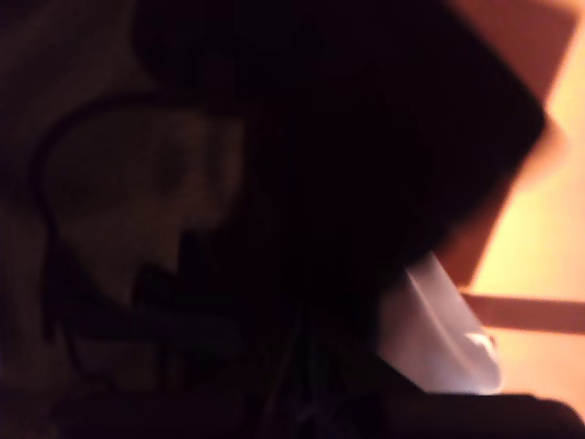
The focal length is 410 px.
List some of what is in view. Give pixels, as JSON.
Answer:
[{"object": "shorts", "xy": [347, 137]}]

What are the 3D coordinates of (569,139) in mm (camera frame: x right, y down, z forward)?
(79, -23, 121)

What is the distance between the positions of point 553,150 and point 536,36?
3.3 centimetres

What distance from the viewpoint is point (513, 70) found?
4.82 inches

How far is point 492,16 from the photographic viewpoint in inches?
4.63

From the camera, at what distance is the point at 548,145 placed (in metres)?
0.12

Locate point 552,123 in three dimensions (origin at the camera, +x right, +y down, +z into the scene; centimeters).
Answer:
(7.4, -2.8, 12.1)

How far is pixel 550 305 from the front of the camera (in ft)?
0.43

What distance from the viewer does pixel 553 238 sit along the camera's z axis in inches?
5.02

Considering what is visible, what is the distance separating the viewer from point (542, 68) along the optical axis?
118 mm

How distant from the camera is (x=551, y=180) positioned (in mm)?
124

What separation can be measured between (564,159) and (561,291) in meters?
0.04

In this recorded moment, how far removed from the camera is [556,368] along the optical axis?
136 mm
